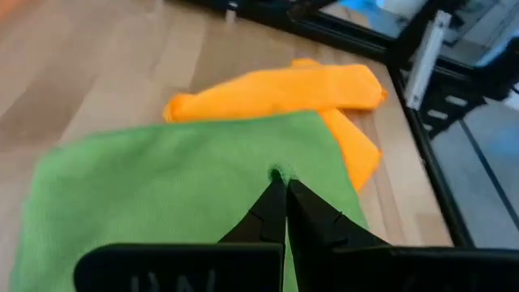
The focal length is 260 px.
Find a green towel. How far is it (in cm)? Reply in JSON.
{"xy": [159, 183], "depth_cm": 22.4}
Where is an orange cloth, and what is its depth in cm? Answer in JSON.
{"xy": [323, 88], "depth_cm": 31.3}
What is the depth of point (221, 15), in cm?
40.9
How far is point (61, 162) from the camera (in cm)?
19.3
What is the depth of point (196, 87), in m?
0.31
